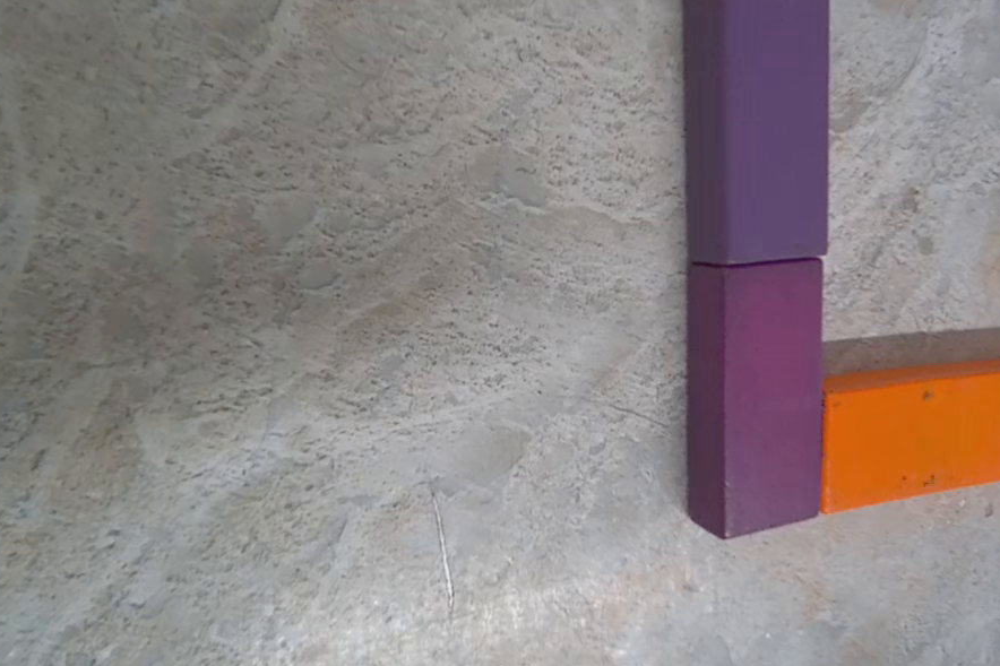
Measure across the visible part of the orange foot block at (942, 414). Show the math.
True size ~ 3.0 cm
Endpoints: (938, 366), (950, 488)
Apparent size = sqrt((950 - 938)**2 + (488 - 366)**2) = 123 px
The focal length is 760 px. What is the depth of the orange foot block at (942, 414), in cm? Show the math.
Distance = focal length * true size / apparent size = 760 * 3.0 / 123 = 18.5 cm
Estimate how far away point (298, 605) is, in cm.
14.8
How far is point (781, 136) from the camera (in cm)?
16.3
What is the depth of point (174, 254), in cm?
13.4
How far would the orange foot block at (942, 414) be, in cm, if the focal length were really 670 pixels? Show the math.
Distance = focal length * true size / apparent size = 670 * 3.0 / 123 = 16.3 cm
